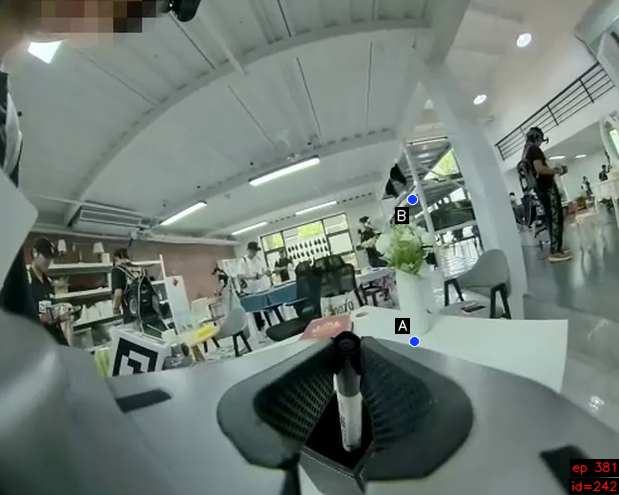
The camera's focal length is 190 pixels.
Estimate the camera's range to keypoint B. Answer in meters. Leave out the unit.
1.72
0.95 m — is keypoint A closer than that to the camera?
yes
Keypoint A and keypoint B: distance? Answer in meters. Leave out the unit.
1.67
